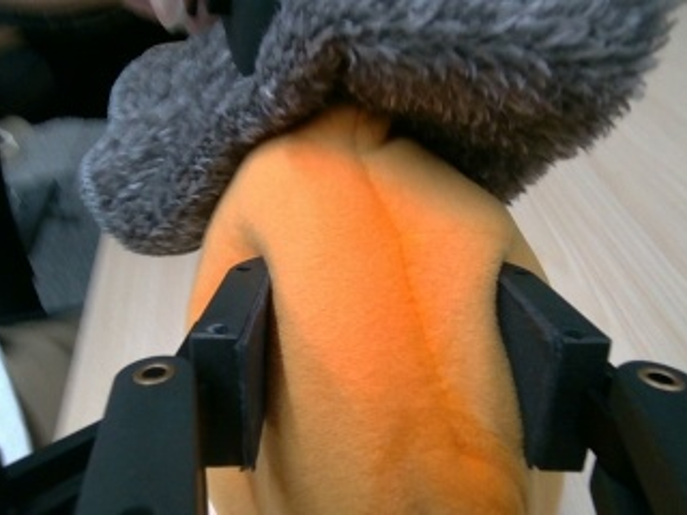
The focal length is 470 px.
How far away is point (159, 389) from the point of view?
0.183 feet

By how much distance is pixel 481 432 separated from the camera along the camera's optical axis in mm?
74

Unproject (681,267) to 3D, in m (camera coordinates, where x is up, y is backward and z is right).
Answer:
(-0.005, -0.258, 0.184)

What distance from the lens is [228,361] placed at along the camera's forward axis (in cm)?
6.3

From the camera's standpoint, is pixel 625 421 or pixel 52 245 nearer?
pixel 625 421

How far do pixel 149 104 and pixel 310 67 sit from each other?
0.060 m

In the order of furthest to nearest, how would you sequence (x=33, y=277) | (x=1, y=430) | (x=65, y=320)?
(x=33, y=277)
(x=65, y=320)
(x=1, y=430)

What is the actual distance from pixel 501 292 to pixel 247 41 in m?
0.071

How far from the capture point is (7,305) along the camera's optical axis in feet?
1.562

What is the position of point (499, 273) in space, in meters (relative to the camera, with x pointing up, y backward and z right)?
(-0.003, -0.088, 0.029)

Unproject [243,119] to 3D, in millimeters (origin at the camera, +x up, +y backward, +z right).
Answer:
(27, -91, -20)

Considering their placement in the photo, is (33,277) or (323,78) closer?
(323,78)

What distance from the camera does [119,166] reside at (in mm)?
119

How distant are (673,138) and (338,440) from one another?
1.243 feet

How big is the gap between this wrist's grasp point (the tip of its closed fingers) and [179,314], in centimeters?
15.7

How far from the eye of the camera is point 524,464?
7.5 cm

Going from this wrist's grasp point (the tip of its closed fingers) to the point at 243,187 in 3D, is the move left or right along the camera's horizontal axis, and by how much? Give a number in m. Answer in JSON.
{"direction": "left", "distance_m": 0.025}

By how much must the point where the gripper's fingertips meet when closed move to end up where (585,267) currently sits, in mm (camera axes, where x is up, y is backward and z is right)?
(1, -146, 126)

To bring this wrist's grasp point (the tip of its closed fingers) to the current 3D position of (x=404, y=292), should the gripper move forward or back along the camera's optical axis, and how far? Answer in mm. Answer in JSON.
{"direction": "back", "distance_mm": 31}

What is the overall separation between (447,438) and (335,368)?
2.1 centimetres

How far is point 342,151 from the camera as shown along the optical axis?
0.091 metres

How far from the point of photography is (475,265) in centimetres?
8.4

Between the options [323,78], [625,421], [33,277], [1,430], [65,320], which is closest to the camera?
[625,421]

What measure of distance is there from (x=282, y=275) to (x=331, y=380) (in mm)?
20

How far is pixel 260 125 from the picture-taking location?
0.288 ft

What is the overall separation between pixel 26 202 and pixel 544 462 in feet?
5.152

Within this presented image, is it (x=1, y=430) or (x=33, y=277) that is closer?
(x=1, y=430)
